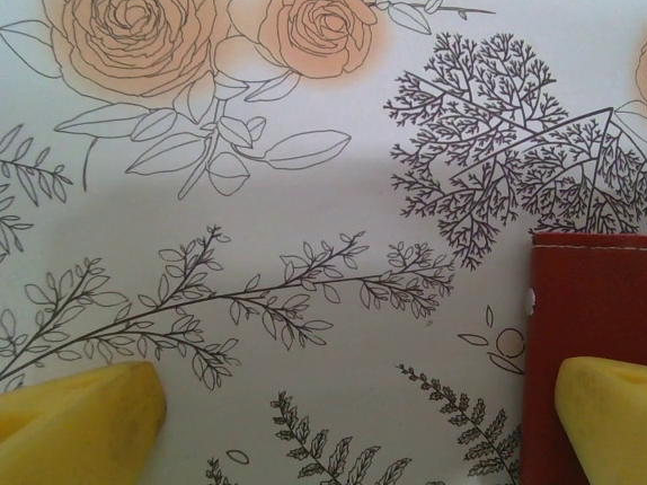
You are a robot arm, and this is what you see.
[request] how far ahead of the gripper tips is the red card holder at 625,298 along its axis
[reply] 0.011 meters along the approach axis.
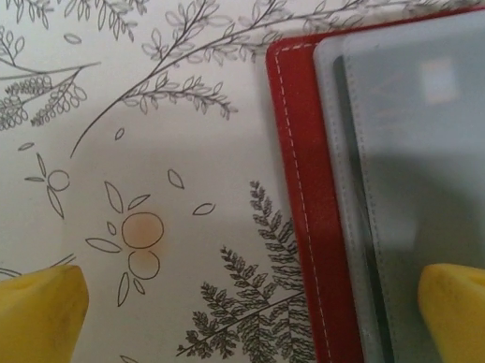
[request] how far ahead of the gripper tips is the red card holder at 289,56 along its axis
[reply] 0.036 meters along the approach axis.
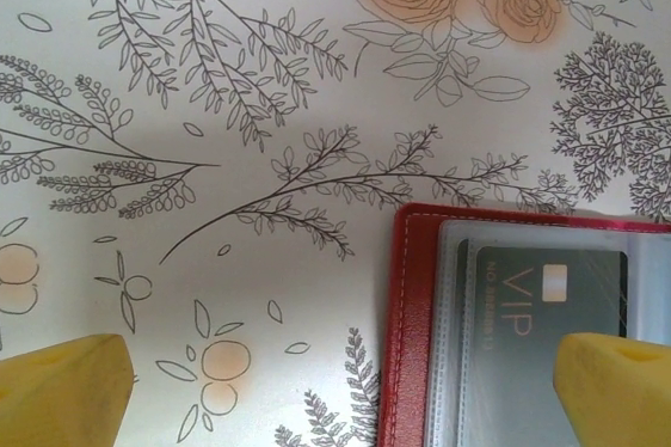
[request] how far ahead of the gripper tips is the red card holder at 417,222 along its axis
[reply] 0.049 meters along the approach axis.
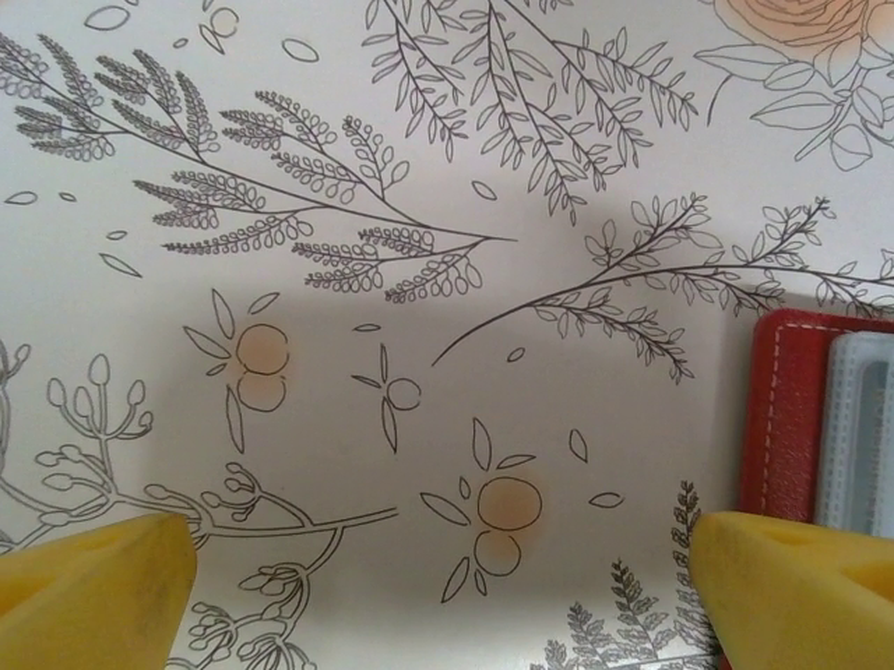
[request] how far ahead of the gripper tips is the red card holder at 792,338 along its axis
[reply] 0.025 meters along the approach axis.
